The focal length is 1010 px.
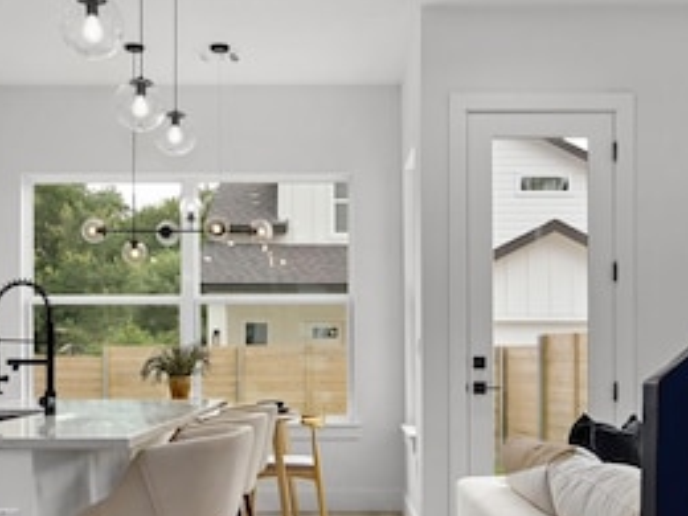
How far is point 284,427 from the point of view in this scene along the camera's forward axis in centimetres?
598

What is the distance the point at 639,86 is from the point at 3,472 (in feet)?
13.6

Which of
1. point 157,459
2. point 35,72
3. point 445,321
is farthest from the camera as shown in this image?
point 35,72

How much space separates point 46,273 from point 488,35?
3.60 m

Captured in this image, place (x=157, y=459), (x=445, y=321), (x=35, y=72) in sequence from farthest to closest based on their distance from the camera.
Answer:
(x=35, y=72), (x=445, y=321), (x=157, y=459)

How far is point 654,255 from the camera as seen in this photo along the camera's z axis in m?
5.53

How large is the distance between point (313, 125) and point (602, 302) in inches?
103

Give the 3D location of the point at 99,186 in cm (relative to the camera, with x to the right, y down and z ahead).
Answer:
(-175, -50, 730)

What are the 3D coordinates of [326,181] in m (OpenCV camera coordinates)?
(-0.12, -0.53, 7.23)

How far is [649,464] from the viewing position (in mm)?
906

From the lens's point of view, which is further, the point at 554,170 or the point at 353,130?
the point at 353,130

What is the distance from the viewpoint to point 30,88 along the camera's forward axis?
720 centimetres

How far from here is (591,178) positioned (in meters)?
5.57

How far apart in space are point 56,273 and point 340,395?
7.27 ft

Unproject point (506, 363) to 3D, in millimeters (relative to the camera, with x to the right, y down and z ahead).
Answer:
(884, 579, 5445)

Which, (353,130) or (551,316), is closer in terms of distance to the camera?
(551,316)

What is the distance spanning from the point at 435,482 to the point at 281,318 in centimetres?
222

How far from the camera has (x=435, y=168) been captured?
18.1ft

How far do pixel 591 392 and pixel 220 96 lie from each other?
11.1ft

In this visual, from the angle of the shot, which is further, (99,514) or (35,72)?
(35,72)

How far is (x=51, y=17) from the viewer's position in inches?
228

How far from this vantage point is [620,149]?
558 cm

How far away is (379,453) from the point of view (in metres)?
6.96
